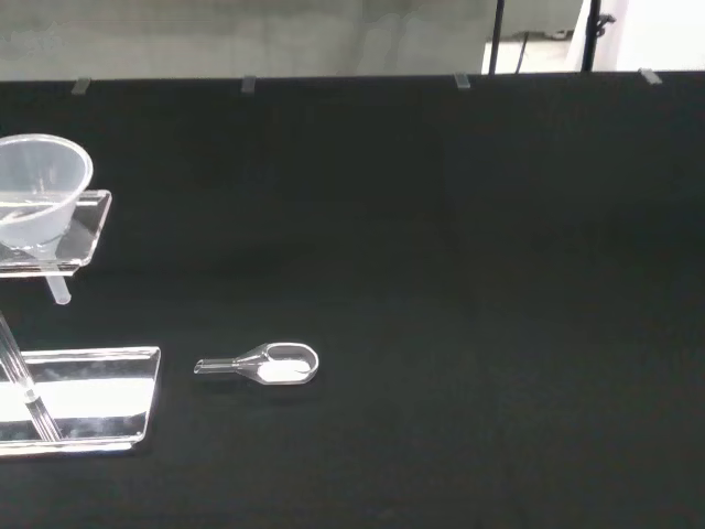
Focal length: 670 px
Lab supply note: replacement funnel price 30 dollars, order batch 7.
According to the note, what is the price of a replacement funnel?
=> 30 dollars
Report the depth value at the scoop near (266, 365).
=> about 58.6 cm
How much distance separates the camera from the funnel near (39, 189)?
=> about 44.9 cm
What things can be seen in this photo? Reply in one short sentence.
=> A translucent funnel on a clear stand, a clear tube-like rod, and a small clear scoop lie on a dark surface.
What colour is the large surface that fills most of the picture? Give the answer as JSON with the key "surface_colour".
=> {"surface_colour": "black"}
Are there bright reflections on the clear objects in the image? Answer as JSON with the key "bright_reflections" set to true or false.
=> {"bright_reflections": true}
